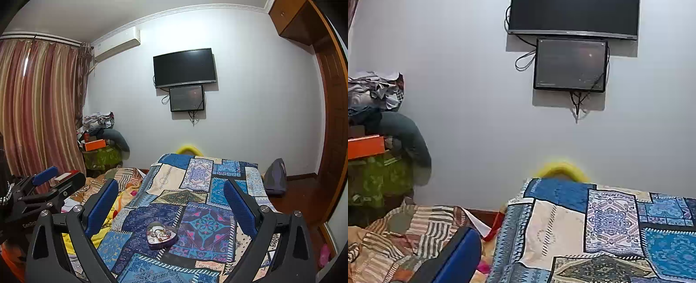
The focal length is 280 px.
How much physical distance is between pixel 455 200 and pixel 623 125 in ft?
3.924

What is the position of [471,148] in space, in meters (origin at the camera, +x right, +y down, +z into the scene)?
(-0.325, 0.042, 1.747)

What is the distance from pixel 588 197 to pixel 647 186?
2.754 feet

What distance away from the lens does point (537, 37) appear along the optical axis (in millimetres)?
1512

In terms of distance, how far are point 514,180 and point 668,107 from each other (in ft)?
3.393

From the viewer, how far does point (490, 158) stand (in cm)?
173.1

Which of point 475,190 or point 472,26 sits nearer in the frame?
point 472,26

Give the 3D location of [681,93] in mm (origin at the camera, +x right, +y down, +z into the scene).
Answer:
(915, -292, 1413)

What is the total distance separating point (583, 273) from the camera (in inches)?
21.17

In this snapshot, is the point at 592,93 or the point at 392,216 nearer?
the point at 392,216

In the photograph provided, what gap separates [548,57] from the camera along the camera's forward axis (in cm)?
148.2

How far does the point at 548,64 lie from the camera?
1487mm

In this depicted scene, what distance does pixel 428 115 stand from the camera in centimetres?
177.6

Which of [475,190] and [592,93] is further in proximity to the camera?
[475,190]

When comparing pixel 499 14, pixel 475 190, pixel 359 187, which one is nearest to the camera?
pixel 359 187

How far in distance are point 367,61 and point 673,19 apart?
83.73 inches

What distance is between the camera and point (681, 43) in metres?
1.367

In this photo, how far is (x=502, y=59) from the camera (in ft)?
5.315

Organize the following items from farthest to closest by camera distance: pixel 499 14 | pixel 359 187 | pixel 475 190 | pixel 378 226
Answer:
1. pixel 475 190
2. pixel 499 14
3. pixel 359 187
4. pixel 378 226

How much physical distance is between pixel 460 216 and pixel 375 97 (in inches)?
38.11

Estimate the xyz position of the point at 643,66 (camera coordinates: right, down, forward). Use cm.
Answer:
(68.0, -43.8, 144.2)

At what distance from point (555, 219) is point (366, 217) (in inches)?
50.67

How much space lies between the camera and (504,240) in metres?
0.719
